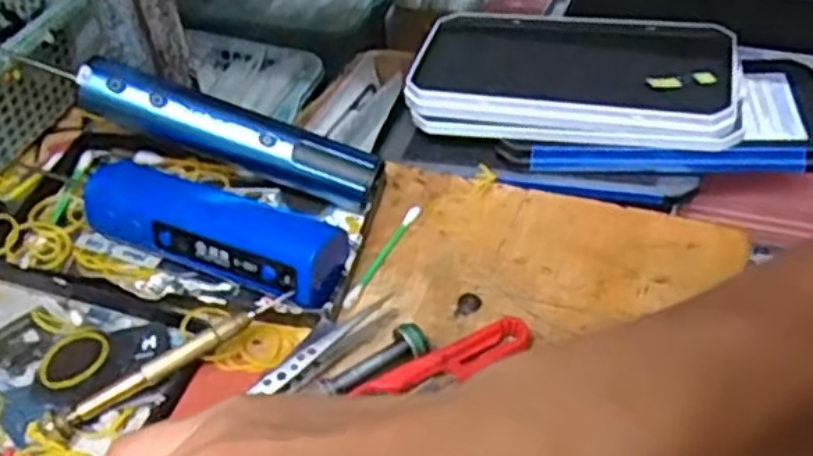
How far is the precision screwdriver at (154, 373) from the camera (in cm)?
34.6
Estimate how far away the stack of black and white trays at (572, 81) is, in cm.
47.3
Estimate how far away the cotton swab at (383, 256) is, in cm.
40.5
